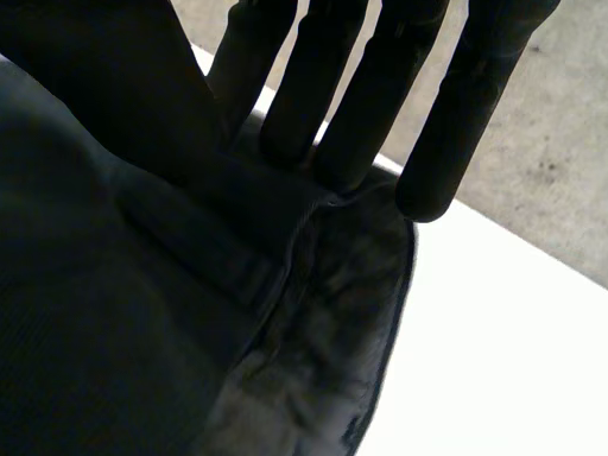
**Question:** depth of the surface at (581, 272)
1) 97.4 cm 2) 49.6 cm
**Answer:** 2) 49.6 cm

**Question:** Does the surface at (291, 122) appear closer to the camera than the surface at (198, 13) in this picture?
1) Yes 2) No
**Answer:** 1) Yes

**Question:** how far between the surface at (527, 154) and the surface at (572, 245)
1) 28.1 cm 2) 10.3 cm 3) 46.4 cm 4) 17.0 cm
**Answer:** 2) 10.3 cm

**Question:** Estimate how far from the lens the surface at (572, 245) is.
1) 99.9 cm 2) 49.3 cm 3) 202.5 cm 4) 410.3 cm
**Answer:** 2) 49.3 cm

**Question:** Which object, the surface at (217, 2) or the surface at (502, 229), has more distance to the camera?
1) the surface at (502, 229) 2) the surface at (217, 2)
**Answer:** 2) the surface at (217, 2)

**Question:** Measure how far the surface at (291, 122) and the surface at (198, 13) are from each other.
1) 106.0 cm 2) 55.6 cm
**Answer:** 2) 55.6 cm

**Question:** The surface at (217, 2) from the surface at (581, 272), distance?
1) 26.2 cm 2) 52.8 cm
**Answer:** 2) 52.8 cm

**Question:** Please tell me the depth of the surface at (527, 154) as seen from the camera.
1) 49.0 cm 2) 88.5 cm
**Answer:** 1) 49.0 cm

